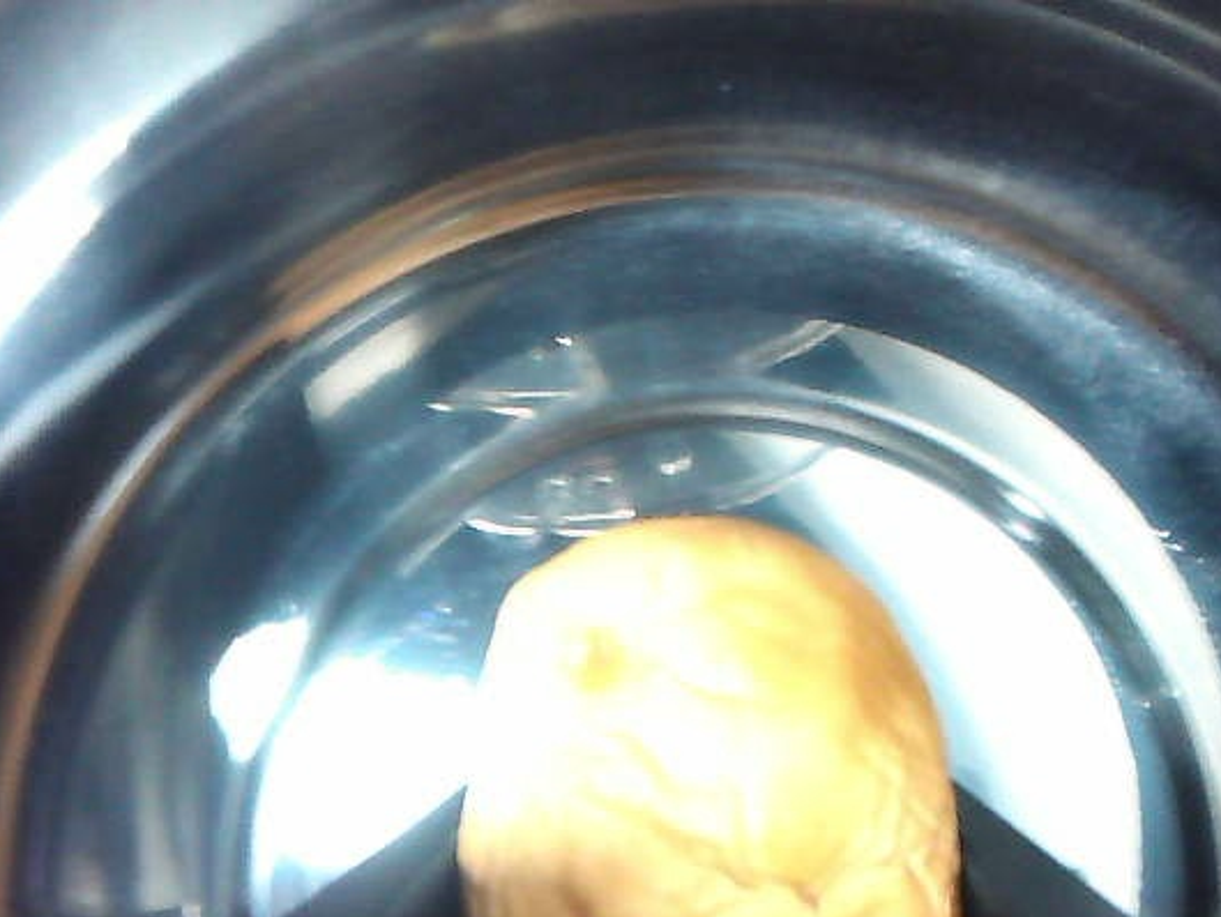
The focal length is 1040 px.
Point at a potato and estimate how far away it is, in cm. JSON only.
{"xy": [713, 858], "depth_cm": 8.5}
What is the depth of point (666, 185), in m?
0.135
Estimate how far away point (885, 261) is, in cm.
13.7
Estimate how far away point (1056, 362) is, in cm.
13.7
